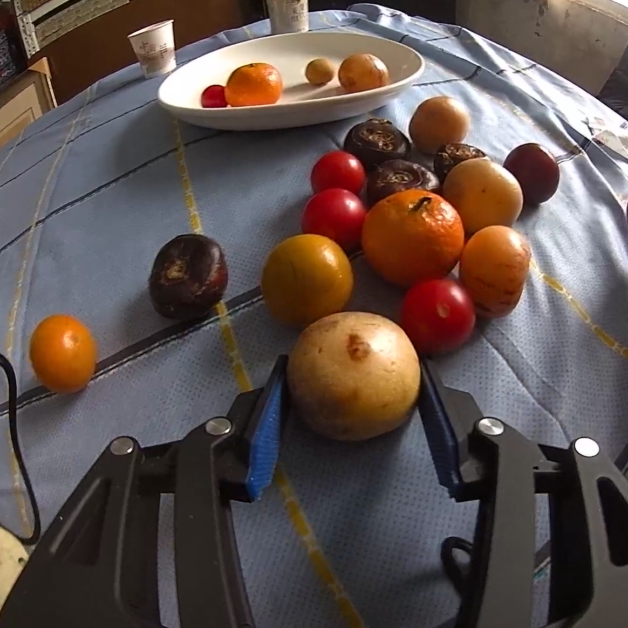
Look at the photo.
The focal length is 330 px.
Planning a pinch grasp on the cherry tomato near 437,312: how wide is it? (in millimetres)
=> around 28 mm
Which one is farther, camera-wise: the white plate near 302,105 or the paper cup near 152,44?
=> the paper cup
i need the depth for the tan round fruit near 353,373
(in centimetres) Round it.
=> around 9 cm
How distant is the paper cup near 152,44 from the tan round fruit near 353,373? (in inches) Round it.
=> around 21 in
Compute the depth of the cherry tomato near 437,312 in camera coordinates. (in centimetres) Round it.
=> around 11 cm
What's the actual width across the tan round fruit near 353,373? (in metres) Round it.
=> around 0.04 m
